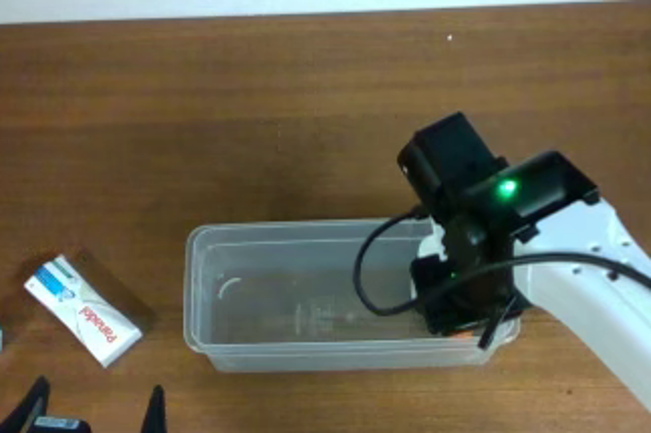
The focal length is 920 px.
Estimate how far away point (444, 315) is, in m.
0.743
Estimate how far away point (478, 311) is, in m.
0.736
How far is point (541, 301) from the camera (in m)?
0.575
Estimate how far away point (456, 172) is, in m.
0.643
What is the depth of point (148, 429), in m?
0.717
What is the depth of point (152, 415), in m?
0.728
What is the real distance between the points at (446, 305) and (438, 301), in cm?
0.7
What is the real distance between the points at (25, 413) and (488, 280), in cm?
38.1
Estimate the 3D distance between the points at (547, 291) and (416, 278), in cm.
20.3
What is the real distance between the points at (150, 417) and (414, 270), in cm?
24.2
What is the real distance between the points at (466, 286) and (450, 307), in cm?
4.6
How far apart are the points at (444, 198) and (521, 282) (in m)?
0.109
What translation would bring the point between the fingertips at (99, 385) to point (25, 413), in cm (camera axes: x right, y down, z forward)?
-5.2, 2.0, -2.7
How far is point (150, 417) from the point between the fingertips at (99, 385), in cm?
6.4
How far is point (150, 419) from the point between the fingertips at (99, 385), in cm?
6.6
